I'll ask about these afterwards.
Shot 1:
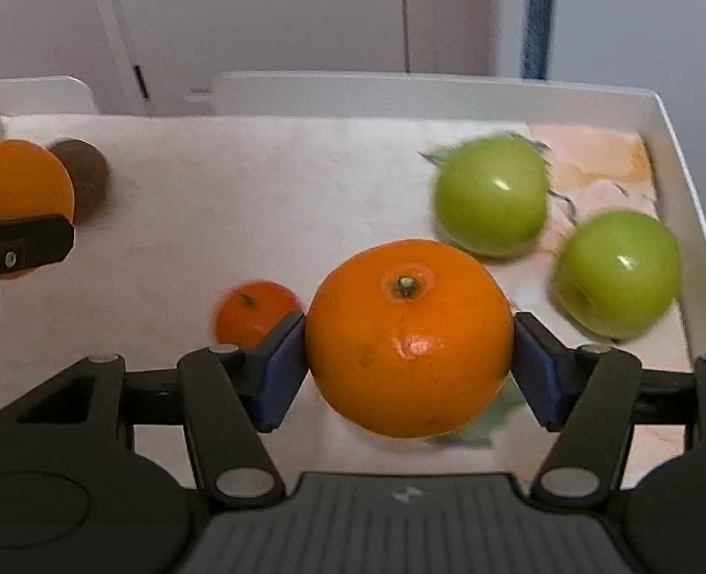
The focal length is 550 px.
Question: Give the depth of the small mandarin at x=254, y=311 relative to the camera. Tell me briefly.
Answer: About 21.4 centimetres.

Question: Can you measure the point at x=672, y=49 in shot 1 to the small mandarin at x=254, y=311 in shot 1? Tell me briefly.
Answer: Looks like 31.8 centimetres.

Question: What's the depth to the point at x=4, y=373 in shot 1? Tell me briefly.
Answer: Estimated at 23.6 centimetres.

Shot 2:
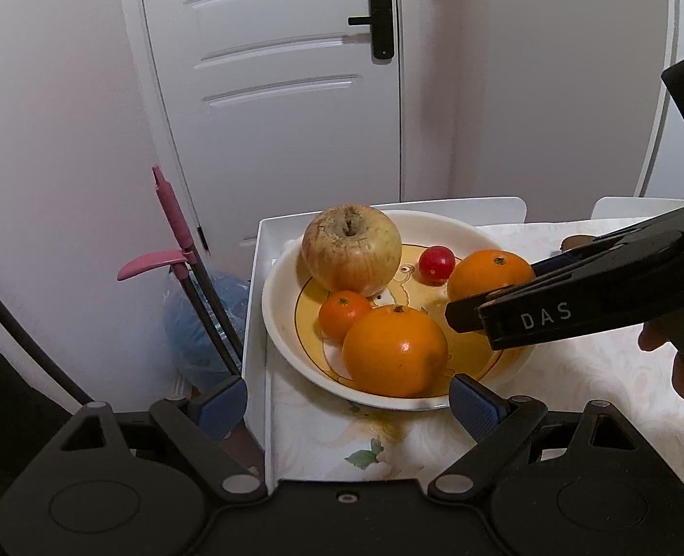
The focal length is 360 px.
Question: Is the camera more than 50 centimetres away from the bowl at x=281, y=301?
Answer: No

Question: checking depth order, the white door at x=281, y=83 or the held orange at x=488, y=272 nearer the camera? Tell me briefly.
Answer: The held orange, I think.

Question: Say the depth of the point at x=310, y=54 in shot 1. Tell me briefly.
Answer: 123.9 centimetres.

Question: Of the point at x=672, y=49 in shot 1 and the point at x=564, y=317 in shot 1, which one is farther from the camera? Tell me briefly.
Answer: I think the point at x=672, y=49 in shot 1.

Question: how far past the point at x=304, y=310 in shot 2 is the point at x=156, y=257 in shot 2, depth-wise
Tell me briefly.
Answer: The point at x=156, y=257 in shot 2 is farther by 16.0 centimetres.

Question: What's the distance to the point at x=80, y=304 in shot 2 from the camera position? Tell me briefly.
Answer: It's about 60.4 centimetres away.

